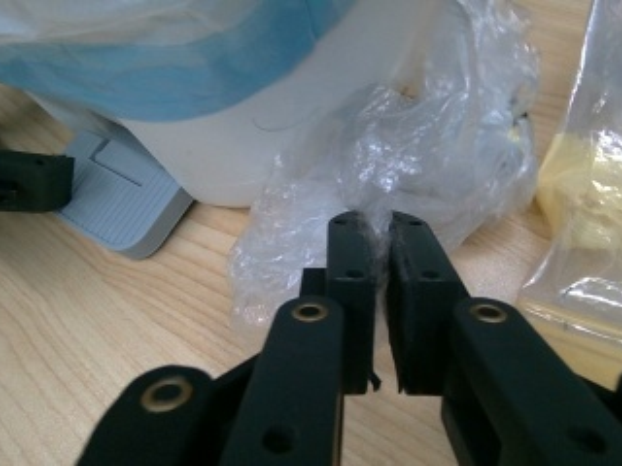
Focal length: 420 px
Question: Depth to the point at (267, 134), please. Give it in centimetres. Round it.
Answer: Roughly 13 centimetres.

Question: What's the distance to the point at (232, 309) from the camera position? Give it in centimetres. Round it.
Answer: Roughly 14 centimetres.

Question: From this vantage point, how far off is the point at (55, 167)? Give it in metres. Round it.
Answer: Roughly 0.16 metres.

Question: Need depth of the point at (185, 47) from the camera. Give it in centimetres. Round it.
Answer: Roughly 9 centimetres.

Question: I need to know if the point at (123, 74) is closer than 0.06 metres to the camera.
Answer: No.

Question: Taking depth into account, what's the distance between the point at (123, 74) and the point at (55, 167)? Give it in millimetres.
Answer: Roughly 78 millimetres.

